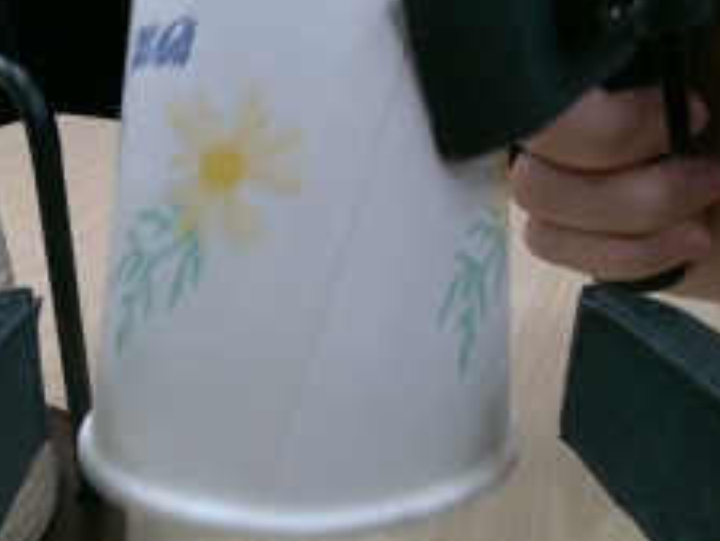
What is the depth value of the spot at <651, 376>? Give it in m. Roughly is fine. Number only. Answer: 0.09
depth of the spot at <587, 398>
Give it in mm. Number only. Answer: 102
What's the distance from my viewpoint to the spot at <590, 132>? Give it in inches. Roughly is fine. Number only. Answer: 7
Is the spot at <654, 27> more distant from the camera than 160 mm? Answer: no
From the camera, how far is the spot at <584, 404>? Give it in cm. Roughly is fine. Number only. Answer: 10
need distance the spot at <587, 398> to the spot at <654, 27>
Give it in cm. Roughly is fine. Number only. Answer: 5
